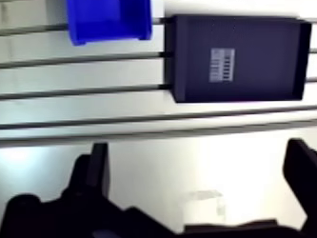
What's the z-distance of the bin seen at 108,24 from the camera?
49.6 centimetres, roughly.

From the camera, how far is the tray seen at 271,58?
Roughly 53.2 centimetres.

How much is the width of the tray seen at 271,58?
I'd put it at 12.9 centimetres.

